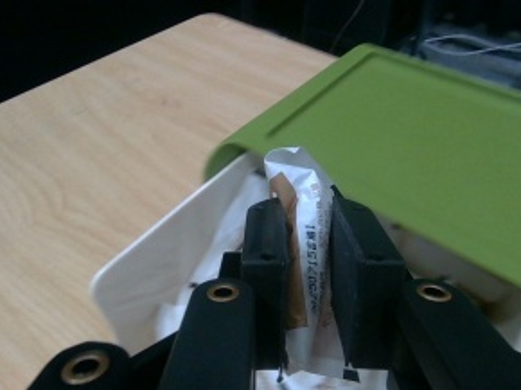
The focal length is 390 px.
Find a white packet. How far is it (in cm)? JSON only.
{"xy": [297, 178], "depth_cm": 11.7}
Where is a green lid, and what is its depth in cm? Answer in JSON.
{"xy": [473, 160], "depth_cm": 17.0}
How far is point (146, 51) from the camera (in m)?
0.506
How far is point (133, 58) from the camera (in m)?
0.494
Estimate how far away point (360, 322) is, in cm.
7.9
